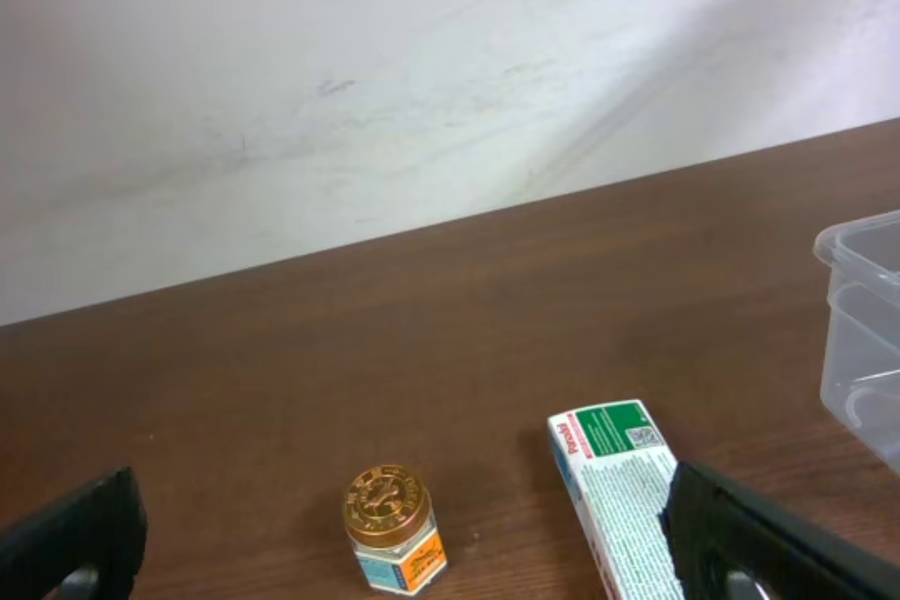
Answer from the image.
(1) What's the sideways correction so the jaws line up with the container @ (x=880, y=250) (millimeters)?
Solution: I'd say 227 millimeters to the right.
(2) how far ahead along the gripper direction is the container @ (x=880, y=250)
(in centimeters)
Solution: Estimated 17.2 centimeters.
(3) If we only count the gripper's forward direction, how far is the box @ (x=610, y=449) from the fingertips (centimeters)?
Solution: It's 13.7 centimeters.
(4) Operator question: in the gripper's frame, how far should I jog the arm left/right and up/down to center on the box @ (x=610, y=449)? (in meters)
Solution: Shift 0.100 meters to the right and 0.111 meters down.
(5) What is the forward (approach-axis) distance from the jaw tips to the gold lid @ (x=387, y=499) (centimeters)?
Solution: Approx. 10.7 centimeters.
